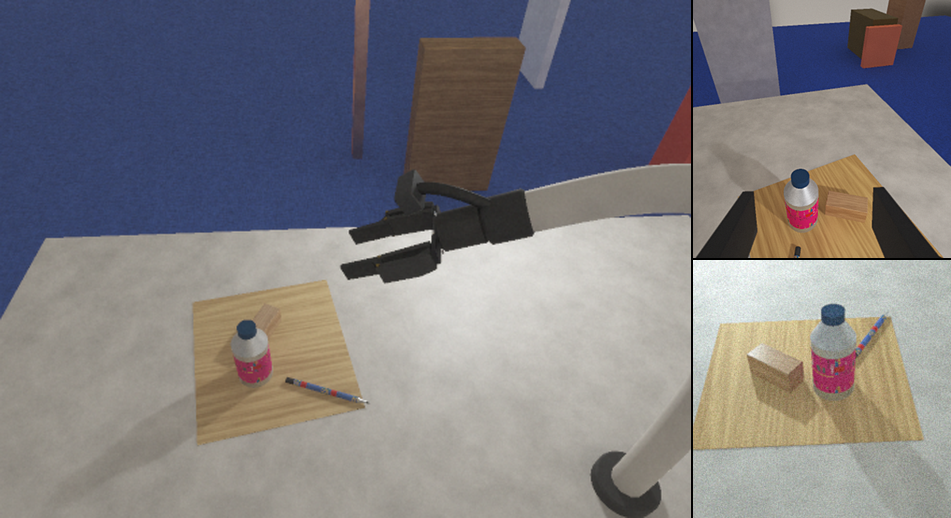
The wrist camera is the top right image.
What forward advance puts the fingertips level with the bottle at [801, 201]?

20.6 centimetres

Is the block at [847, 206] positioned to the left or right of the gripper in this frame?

Right

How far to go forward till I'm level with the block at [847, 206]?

25.5 centimetres

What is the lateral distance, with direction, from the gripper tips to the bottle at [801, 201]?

Left: 1.7 centimetres

